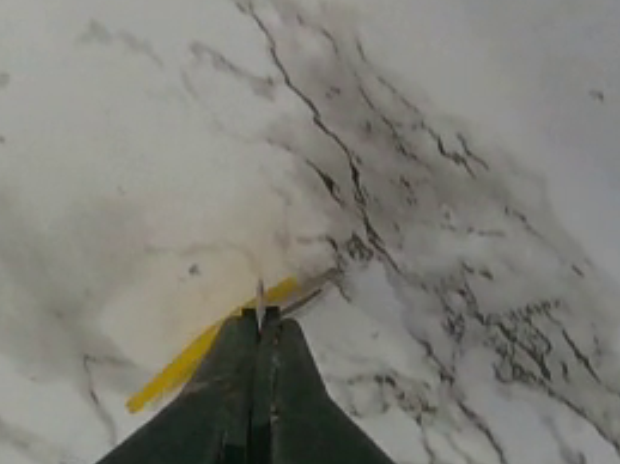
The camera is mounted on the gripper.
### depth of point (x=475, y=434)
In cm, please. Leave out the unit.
18.6

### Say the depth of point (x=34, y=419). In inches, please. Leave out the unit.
8.3

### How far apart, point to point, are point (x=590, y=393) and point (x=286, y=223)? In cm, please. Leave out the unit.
6.5

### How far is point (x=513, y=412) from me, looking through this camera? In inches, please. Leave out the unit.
7.1

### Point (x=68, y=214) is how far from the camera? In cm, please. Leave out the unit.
17.9

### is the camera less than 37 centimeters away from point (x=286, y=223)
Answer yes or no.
yes

